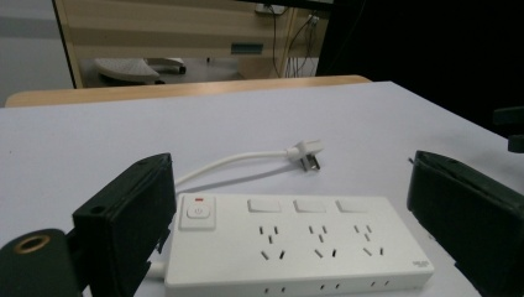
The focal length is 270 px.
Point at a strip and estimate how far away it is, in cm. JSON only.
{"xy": [297, 244], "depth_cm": 21.8}
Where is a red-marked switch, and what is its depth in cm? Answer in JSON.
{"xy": [198, 214], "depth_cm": 22.0}
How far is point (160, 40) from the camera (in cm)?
138.6
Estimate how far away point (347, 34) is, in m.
1.509
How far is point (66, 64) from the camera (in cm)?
118.7
